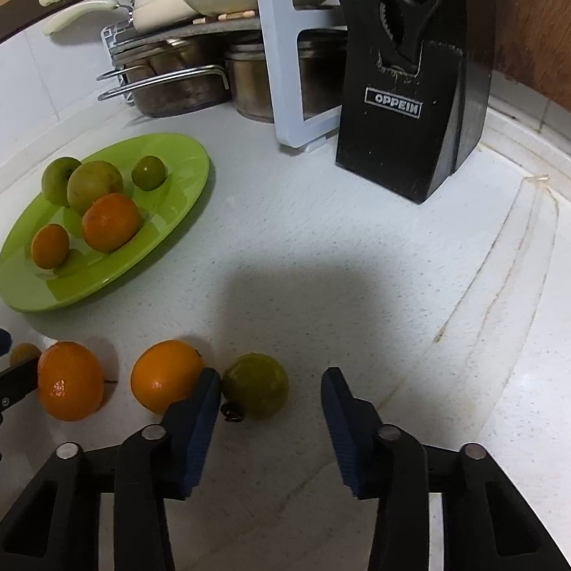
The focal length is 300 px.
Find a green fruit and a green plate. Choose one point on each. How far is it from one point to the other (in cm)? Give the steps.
Green fruit: pixel (255, 386), depth: about 11.3 cm
Green plate: pixel (188, 188), depth: about 20.3 cm
Offset across the image: about 12.4 cm
Depth offset = 20.3 - 11.3 = 9.0 cm
Straight-line distance = sqrt(offset across the image^2 + depth offset^2) = sqrt(12.4^2 + 9.0^2) = 15.3 cm
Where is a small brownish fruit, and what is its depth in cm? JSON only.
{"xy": [23, 351], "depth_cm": 13.5}
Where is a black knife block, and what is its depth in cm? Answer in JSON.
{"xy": [410, 95], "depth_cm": 14.5}
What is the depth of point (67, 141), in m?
0.38
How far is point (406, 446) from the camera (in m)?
0.07
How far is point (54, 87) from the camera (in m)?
0.31
